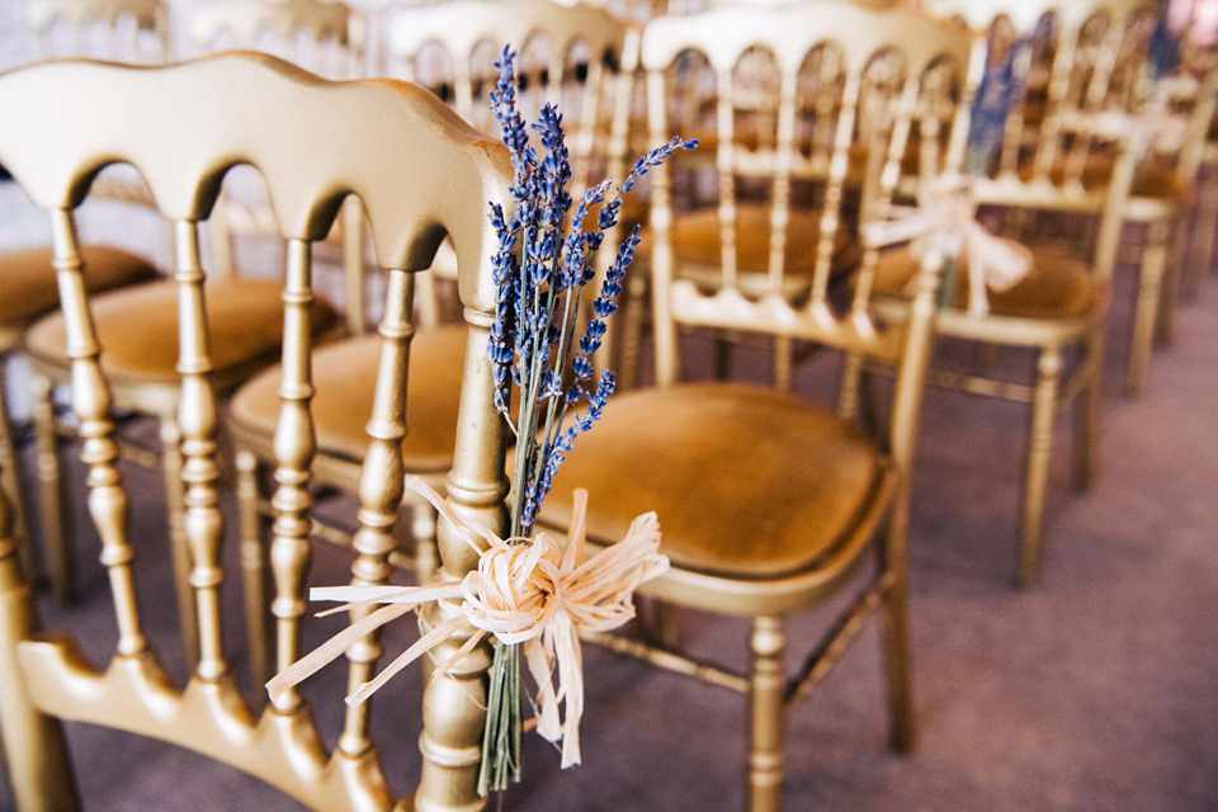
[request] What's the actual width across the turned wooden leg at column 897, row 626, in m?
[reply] Roughly 0.03 m.
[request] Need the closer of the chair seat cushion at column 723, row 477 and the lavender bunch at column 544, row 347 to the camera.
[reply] The lavender bunch.
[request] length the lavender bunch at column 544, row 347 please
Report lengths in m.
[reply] Roughly 0.44 m.
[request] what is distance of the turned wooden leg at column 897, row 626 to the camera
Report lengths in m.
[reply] Roughly 1.52 m.
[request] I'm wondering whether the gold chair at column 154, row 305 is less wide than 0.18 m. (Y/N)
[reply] N.
